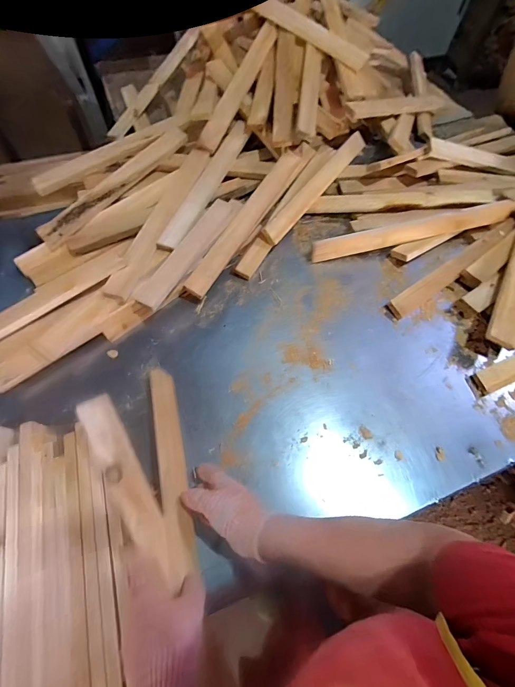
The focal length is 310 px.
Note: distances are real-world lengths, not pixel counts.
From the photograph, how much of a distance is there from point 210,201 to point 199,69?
563 millimetres

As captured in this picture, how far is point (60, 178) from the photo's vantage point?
2.720 feet

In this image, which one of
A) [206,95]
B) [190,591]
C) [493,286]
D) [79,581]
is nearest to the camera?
[190,591]

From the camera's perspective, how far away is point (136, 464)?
449 mm

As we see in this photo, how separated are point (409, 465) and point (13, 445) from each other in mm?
738

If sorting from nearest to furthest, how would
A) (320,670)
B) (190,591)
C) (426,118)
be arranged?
(320,670) → (190,591) → (426,118)

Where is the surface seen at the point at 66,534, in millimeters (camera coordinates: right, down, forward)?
(-302, 302, 490)

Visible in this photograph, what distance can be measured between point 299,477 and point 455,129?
1.41 metres

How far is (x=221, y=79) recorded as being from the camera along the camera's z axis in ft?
3.16

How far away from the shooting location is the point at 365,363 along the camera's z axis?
69.5cm

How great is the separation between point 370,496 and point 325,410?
0.17 metres

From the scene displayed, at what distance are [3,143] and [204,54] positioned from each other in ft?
2.80

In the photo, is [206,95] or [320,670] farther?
[206,95]

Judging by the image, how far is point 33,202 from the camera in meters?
1.19

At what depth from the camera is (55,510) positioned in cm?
50.3

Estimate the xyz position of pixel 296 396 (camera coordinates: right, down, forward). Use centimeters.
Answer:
(8.1, 11.1, 64.6)

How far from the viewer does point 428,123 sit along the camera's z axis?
1.14 m

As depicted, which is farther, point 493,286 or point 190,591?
point 493,286

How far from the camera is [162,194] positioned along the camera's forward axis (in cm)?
79.6

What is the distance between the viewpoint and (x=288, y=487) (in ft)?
1.85

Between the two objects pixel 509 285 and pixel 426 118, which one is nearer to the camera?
pixel 509 285

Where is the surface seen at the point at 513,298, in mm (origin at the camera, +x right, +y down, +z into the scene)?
(587, -104, 711)

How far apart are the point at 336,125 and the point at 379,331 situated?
61.1 centimetres
